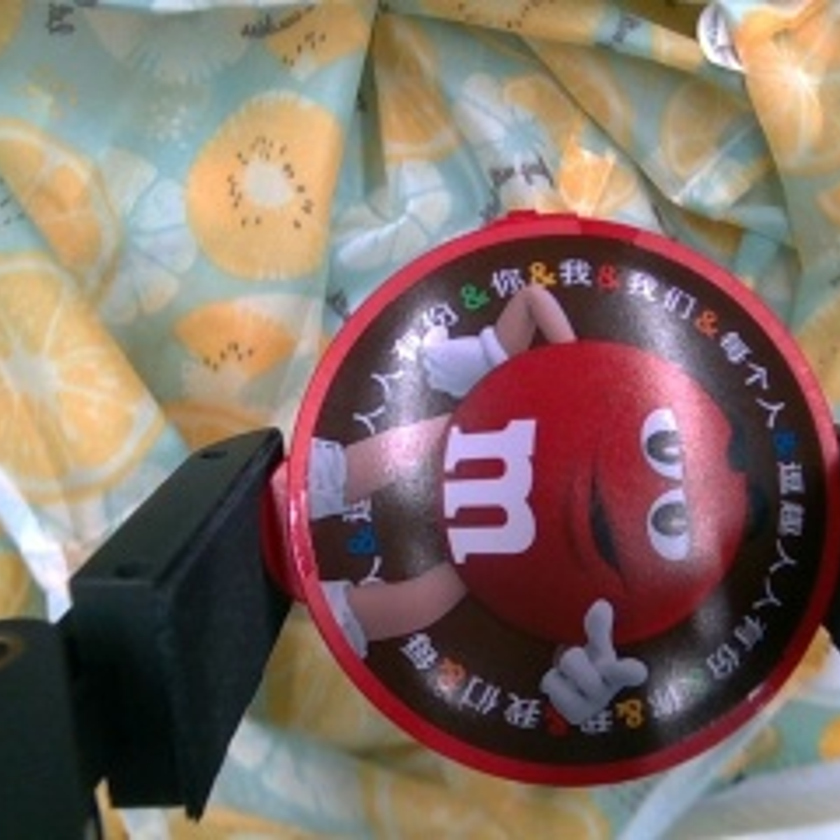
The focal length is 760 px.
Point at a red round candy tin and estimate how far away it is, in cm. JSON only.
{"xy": [558, 491], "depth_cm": 8.5}
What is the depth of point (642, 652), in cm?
8.5
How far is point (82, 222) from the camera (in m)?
0.186
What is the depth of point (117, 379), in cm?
16.0
